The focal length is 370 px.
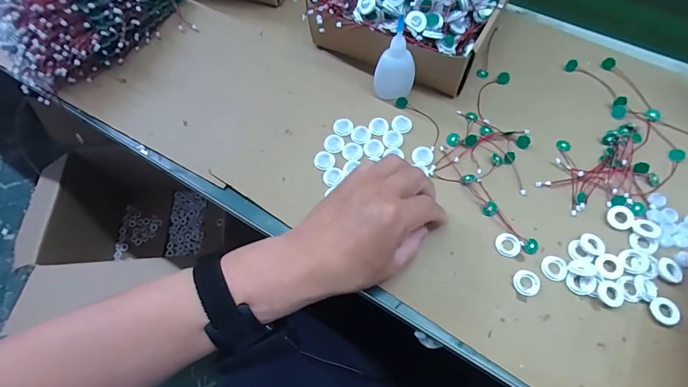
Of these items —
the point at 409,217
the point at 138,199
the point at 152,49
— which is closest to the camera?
the point at 409,217

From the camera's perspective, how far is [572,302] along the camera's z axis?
1.104ft

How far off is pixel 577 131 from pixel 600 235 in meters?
0.124

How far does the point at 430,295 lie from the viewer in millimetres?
346

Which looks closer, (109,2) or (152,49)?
(109,2)

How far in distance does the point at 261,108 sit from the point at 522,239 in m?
0.321

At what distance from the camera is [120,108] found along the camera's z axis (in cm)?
46.2

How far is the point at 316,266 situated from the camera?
0.290m

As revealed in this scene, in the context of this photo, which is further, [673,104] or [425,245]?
[673,104]

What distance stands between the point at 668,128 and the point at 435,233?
0.292 metres

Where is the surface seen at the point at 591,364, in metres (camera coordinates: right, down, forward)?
(0.211, 0.146, 0.314)

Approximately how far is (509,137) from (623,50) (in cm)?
20.0

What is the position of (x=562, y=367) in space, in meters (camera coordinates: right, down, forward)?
(0.186, 0.148, 0.316)

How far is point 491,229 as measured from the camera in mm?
371

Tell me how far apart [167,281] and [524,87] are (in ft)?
1.424

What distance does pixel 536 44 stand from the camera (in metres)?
0.468

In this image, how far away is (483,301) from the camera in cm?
34.3

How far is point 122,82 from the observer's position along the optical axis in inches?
18.81

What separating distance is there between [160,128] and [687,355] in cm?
56.8

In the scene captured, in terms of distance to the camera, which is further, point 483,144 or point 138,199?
point 138,199

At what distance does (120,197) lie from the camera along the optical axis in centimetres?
110.6

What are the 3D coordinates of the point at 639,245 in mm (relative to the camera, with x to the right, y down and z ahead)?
(282, 49, 352)

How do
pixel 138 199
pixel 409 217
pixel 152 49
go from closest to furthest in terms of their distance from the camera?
pixel 409 217
pixel 152 49
pixel 138 199
